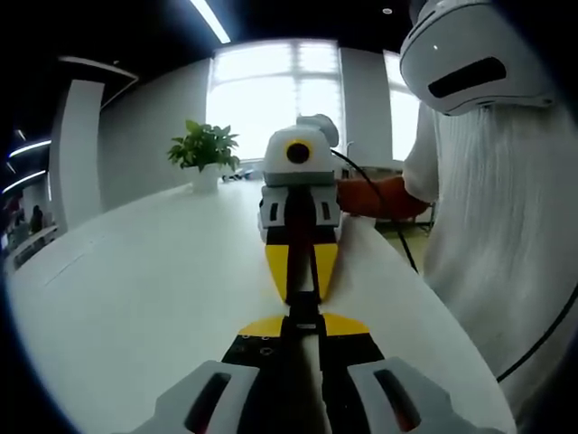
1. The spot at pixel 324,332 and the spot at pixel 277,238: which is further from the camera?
the spot at pixel 277,238
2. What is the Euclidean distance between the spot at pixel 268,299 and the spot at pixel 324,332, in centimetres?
7.7 cm
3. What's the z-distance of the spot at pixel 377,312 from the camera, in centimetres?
13.1 cm
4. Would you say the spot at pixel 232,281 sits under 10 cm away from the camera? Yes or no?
no
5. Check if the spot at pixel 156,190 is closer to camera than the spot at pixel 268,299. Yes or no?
no
